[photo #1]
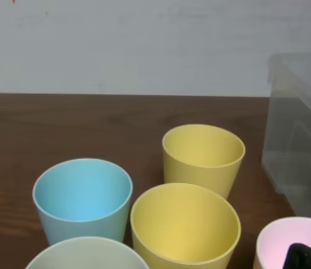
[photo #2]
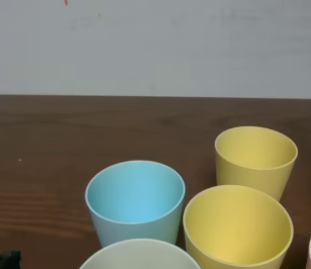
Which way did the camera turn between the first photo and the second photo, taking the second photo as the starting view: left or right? right
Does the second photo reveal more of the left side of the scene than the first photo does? yes
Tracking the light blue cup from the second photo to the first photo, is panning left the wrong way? no
